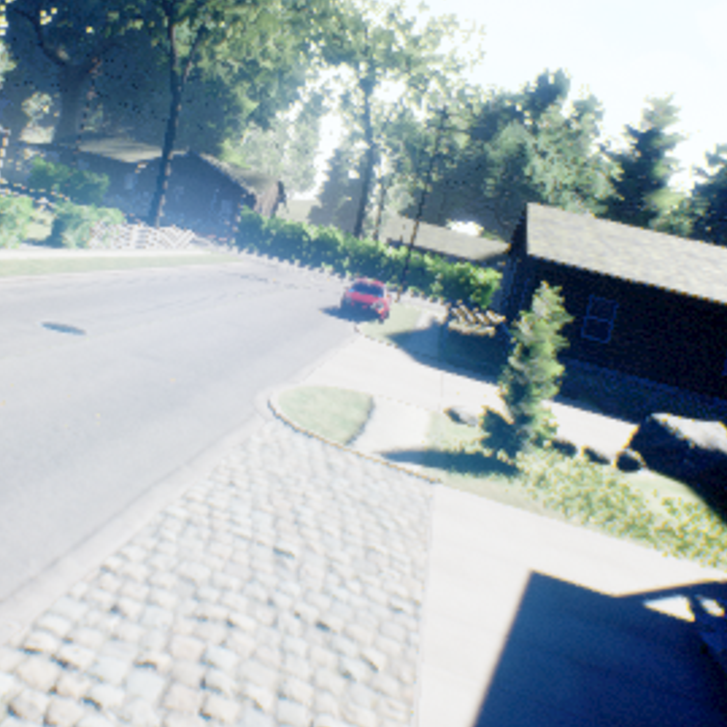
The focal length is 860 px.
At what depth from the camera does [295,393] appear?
62.9 ft

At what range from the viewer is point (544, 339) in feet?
59.4

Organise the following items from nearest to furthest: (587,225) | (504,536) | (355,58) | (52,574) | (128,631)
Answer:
(128,631) < (52,574) < (504,536) < (587,225) < (355,58)

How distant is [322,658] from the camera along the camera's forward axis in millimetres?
8590

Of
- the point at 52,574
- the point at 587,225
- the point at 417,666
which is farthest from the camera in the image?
the point at 587,225

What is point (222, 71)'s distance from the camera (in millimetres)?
47306

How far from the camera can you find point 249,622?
28.6 feet

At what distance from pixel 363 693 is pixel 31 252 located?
85.2 ft

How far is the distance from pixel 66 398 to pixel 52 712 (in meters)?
8.29

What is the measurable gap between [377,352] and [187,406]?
44.8 feet

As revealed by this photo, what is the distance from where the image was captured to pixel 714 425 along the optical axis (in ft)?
77.3

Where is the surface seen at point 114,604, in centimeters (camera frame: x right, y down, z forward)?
(-232, 215, 834)

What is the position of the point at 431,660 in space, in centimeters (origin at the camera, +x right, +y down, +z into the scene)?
(61, 280, 929)

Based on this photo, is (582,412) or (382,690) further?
(582,412)

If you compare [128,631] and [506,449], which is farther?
[506,449]

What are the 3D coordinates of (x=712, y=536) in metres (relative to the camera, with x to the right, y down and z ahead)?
(6.24, 2.94, 17.34)

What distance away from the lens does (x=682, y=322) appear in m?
33.0

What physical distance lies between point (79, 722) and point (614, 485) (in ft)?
48.2

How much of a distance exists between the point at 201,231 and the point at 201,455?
6348 centimetres

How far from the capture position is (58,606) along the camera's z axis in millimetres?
7983

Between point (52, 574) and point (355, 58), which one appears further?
point (355, 58)

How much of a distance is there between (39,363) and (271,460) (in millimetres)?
5130

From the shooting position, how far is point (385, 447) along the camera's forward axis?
54.9ft
